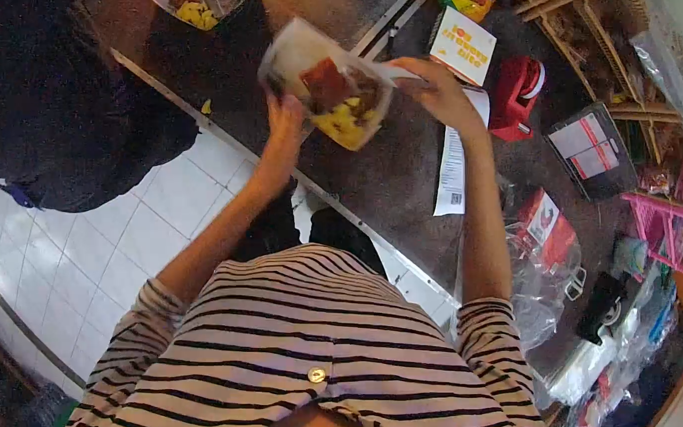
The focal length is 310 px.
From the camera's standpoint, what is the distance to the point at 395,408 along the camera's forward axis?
0.164 metres

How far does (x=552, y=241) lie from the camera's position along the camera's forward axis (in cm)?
52.0

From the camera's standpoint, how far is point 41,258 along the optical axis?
1093 millimetres

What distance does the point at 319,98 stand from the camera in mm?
431

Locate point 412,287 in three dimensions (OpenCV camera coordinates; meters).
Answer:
(0.136, 0.138, 0.562)

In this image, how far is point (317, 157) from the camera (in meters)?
0.485

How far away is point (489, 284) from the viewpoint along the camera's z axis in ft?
1.123

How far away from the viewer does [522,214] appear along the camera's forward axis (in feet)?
1.667

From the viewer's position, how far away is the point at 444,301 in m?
0.574

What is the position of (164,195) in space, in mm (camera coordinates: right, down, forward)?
(-783, -83, 1206)

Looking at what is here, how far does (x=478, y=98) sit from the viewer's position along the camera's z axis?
47.4 centimetres

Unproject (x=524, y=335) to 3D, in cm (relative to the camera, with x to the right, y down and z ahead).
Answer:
(38.1, 24.2, 50.9)
